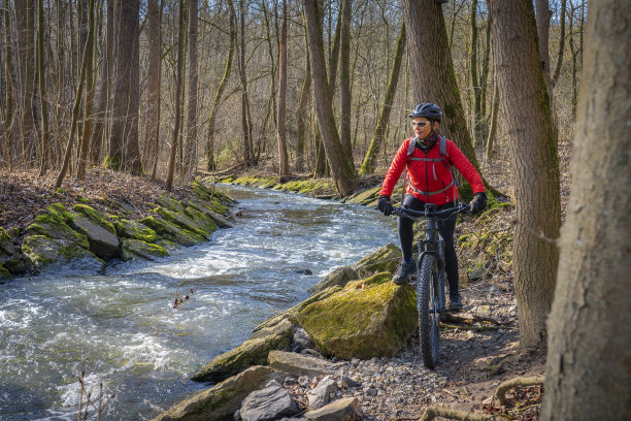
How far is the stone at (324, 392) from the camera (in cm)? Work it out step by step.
Opposite edges: (335, 379), (308, 408)
Physical size: about 29.2 cm
Apparent size = sqrt((335 - 308)^2 + (408 - 379)^2) = 40 px
Focal length: about 510 px
Depth = focal length * physical size / apparent size = 510 * 29.2 / 40 = 372.3 cm
